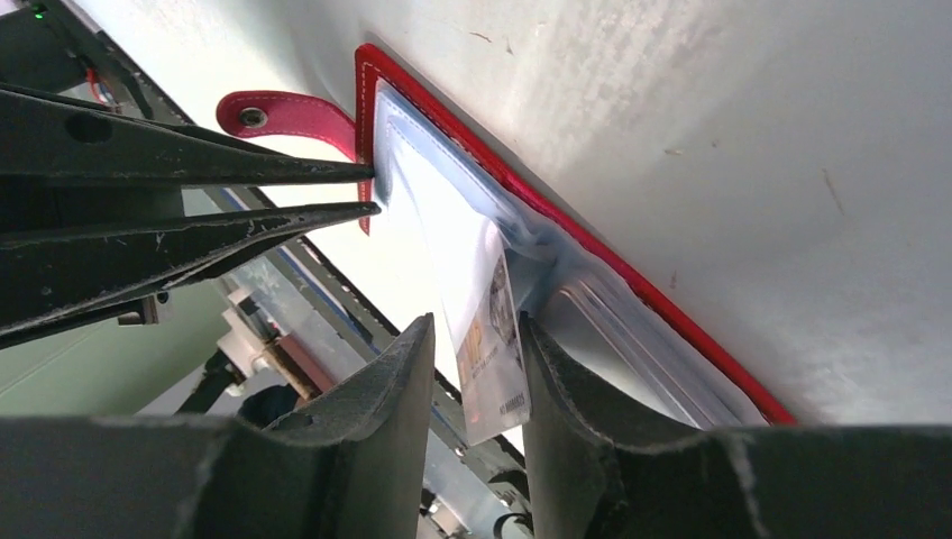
With x set to the card located at (x=491, y=348)'s center column, would img[:, x:] contain the rounded red strap located at (x=286, y=112)'s center?
Answer:
No
On a slide of this picture viewed from its reverse side, which way from the card located at (x=491, y=348) is the rounded red strap located at (x=286, y=112), right or left?
Answer:
Right
In a coordinate system for this image where y increases upward, would the rounded red strap located at (x=286, y=112) get a lower y value than the card located at (x=491, y=348)?
Answer:
No
In pixel coordinates where y counts downward from the top row, which of the card located at (x=491, y=348) or the rounded red strap located at (x=286, y=112) has the smaller y value?
Answer:
The rounded red strap
